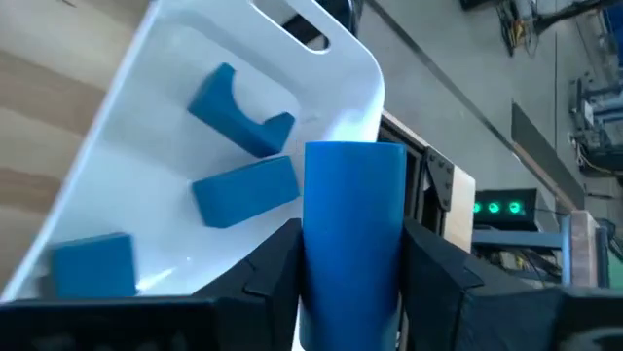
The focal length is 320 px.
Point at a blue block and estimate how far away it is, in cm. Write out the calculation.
Position in the image: (240, 193)
Opposite edges: (200, 208), (295, 175)
Span in pixels = sqrt((295 - 200)**2 + (208 - 175)**2) = 101 px
Physical span ~ 6.5 cm
Depth = focal length * physical span / span in pixels = 320 * 6.5 / 101 = 20.6 cm
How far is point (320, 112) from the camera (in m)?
0.26
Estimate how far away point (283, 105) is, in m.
0.25
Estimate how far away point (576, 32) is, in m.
5.16
